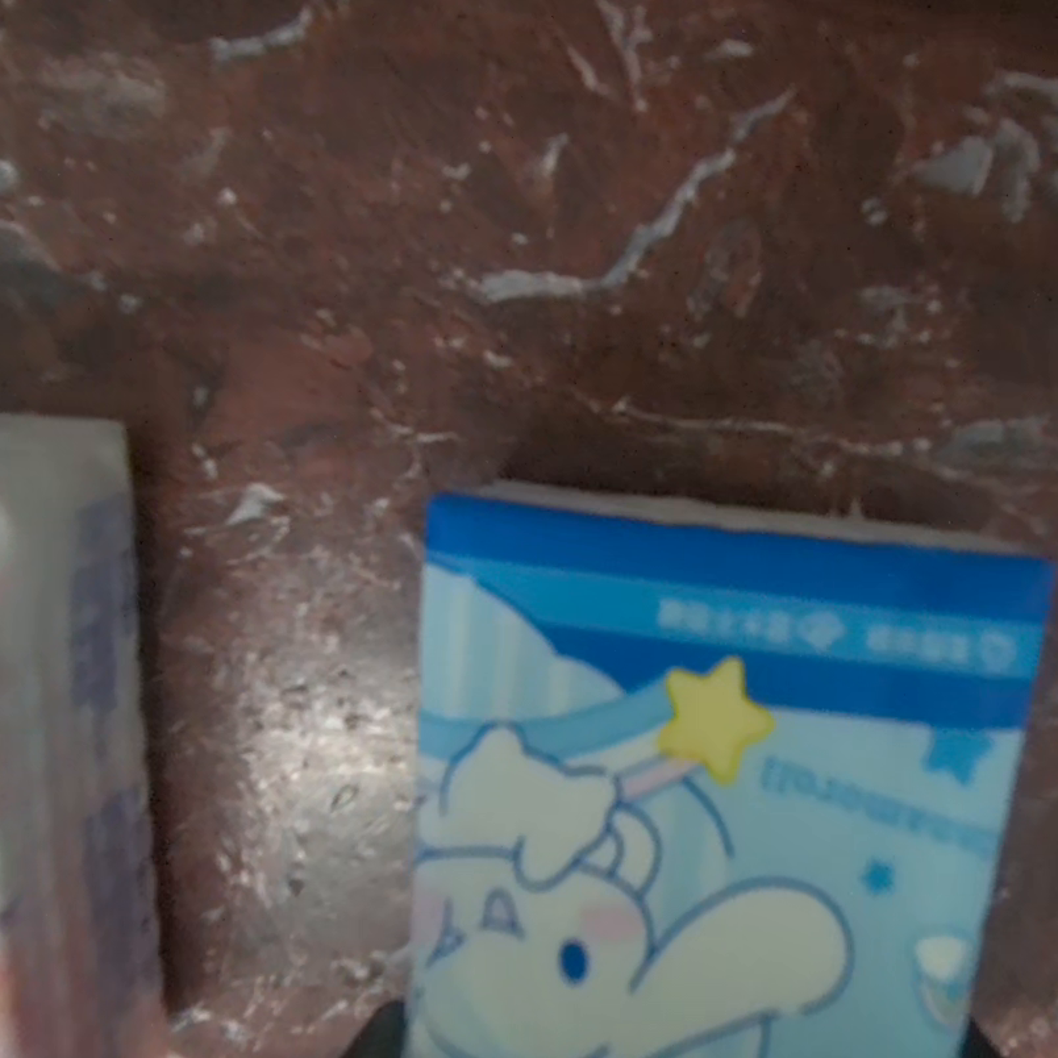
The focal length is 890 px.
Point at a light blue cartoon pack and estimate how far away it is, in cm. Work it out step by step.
Location: (724, 700)
Edges: (413, 911), (978, 939)
Apparent span = sqrt((978 - 413)^2 + (939 - 911)^2) = 566 px
Actual span ≈ 4.6 cm
Distance = focal length * actual span / apparent span = 890 * 4.6 / 566 = 7.2 cm
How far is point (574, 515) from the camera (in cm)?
7.1
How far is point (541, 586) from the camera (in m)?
0.070
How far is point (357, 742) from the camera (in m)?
0.106
